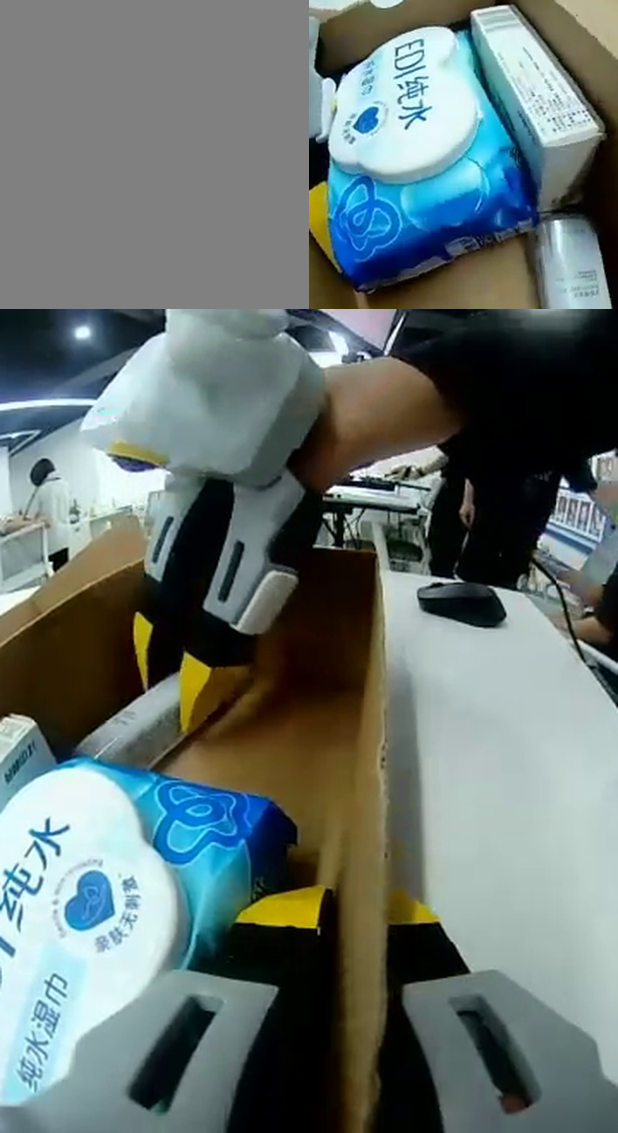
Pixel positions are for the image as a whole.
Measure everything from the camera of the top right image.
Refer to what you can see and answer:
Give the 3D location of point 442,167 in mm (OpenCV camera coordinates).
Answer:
(-8, 5, 111)

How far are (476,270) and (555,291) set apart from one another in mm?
52

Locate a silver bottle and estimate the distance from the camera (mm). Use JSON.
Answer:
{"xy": [572, 293], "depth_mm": 93}

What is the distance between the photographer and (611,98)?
0.313 feet

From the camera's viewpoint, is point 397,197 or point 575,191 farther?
point 575,191

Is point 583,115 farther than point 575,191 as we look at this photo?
No

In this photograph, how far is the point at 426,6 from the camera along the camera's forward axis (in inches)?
6.82

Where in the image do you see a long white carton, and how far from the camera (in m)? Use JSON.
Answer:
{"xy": [533, 96], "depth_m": 0.114}

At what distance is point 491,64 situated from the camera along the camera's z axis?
0.140 m

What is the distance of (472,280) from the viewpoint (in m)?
0.138

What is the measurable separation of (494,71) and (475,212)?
6.9 centimetres

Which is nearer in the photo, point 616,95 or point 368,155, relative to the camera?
point 616,95

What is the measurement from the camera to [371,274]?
0.375 ft

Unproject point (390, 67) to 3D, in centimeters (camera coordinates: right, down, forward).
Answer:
(-4.3, -4.9, 15.2)

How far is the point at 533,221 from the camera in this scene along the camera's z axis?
0.124m

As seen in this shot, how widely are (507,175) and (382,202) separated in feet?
0.172

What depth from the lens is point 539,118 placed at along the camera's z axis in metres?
0.106

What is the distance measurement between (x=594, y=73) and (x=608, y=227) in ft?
0.239

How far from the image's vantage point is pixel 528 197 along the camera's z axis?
0.117 meters
